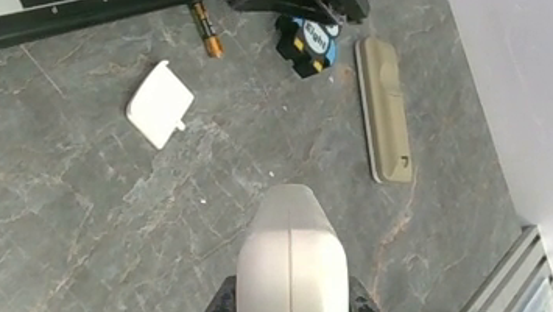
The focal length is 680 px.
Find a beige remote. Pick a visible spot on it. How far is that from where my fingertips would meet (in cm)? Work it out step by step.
Where the fingertips would meet: at (296, 289), depth ≈ 14.9 cm
Beige remote: at (379, 63), depth ≈ 60.8 cm
Ahead = object depth − fingertip depth = 60.8 − 14.9 = 45.9 cm
Right of the fingertips ≈ 6.9 cm
Down from the fingertips ≈ -14.6 cm
Straight-line distance = √(ahead² + right² + down²) = √(45.9² + 6.9² + (-14.6)²) = 48.7 cm
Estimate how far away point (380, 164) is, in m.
0.593
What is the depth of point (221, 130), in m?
0.467
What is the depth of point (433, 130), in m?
0.704
